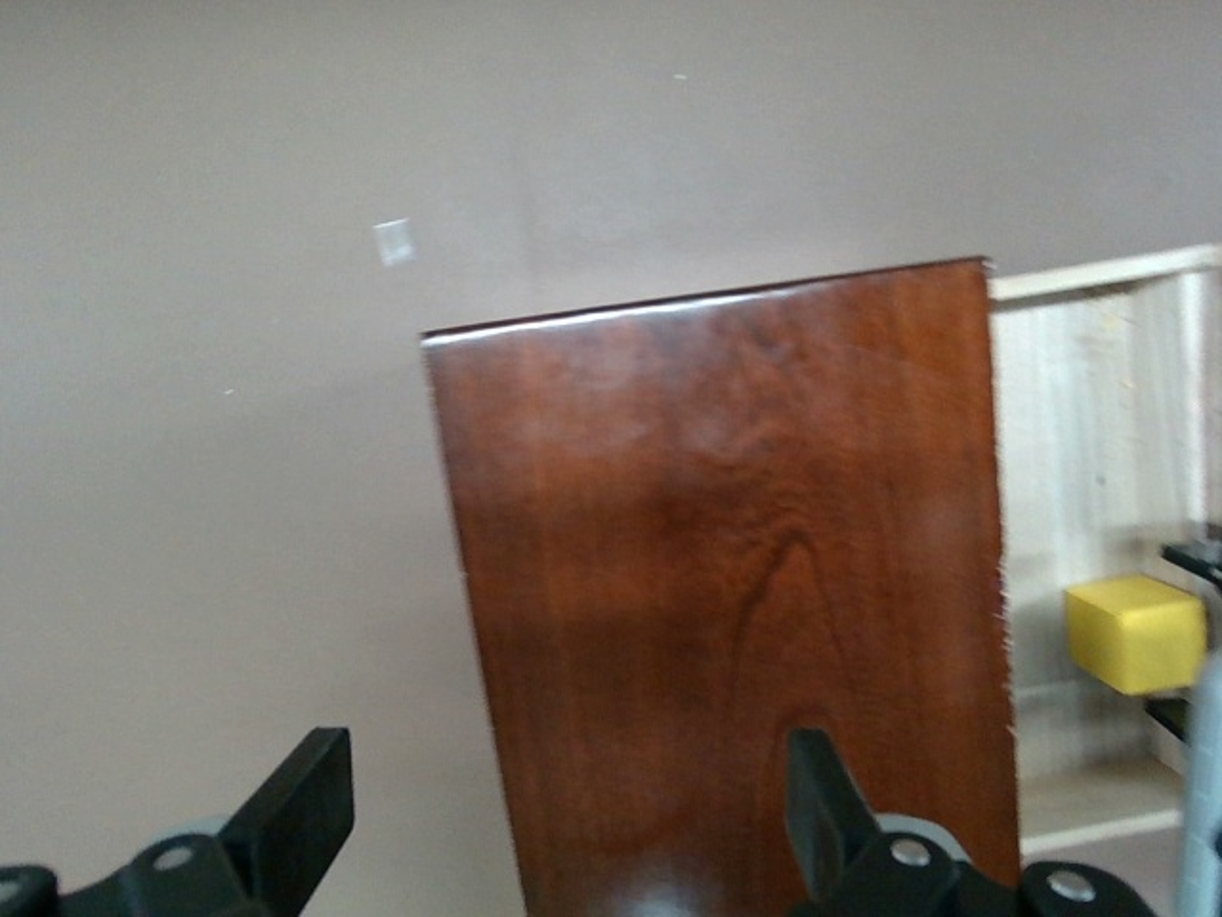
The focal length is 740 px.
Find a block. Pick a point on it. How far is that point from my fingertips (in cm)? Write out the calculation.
Where the fingertips would meet: at (570, 746), depth ≈ 16.4 cm
Block: at (1135, 633), depth ≈ 40.1 cm
Ahead = object depth − fingertip depth = 40.1 − 16.4 = 23.7 cm
Right of the fingertips ≈ 29.3 cm
Down from the fingertips ≈ 2.9 cm
Straight-line distance = √(ahead² + right² + down²) = √(23.7² + 29.3² + 2.9²) = 37.8 cm
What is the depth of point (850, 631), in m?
0.353
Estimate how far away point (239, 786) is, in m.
0.585
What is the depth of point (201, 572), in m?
0.557
